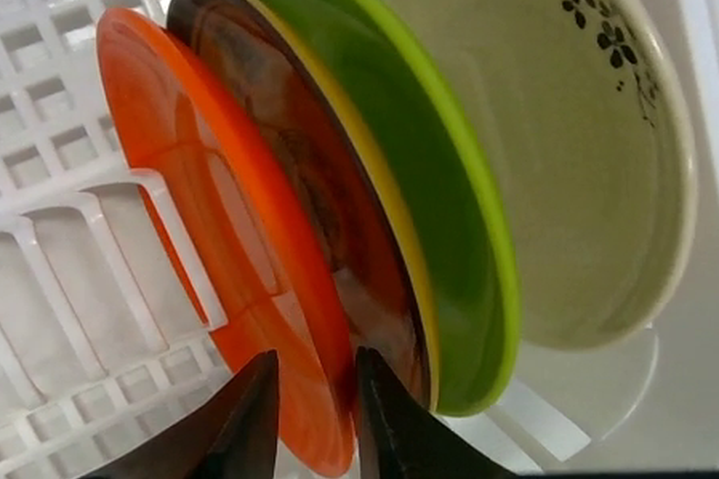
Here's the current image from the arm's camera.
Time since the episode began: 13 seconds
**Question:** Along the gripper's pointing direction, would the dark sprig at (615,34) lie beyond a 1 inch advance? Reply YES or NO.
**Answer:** YES.

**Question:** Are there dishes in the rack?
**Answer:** Yes, several dishes are standing in the rack.

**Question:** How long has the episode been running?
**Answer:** 13 seconds

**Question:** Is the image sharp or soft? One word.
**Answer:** Soft

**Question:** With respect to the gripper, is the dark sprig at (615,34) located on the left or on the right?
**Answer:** right

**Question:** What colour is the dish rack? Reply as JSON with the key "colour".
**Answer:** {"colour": "white"}

